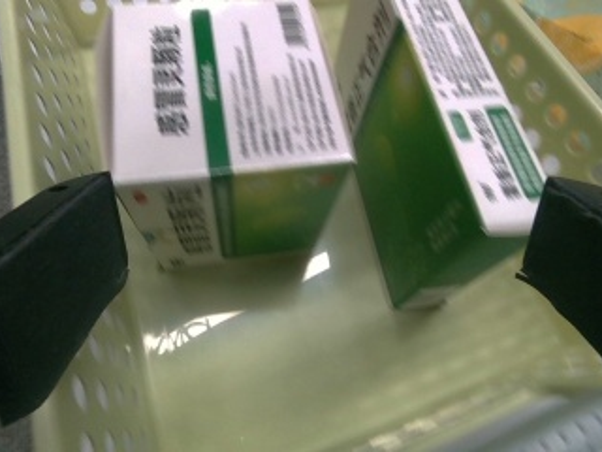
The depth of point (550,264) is 3.2 in.
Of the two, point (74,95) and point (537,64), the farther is point (74,95).
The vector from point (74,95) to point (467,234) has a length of 7.7 in.
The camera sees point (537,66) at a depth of 7.0 in.
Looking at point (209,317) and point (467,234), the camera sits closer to point (467,234).
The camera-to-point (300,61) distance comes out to 5.8 in.
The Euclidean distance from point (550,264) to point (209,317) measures 5.7 in.
